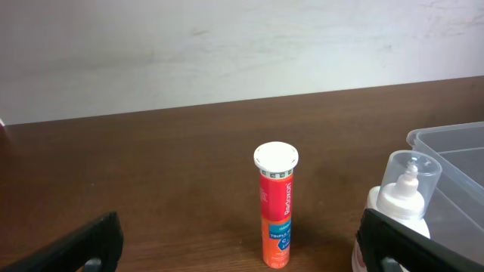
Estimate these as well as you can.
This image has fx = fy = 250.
Operator: What advance is still needed to bring the fingertips level with the white bottle? (Unit: inches) Round it.
Robot: 3
Operator: In gripper-forward terms, how far away is the container at <451, 143> from the tips? (Unit: inches) Round it.
Robot: 7
Operator: How far do the fingertips need to slide left or right to match up with the container at <451, 143>? (Unit: inches) Round it. Count right as positive.
Robot: 9
Operator: Need the left-right offset of the white bottle wrt the fingertips. (Unit: inches) Round it. Positive means right.
Robot: 5
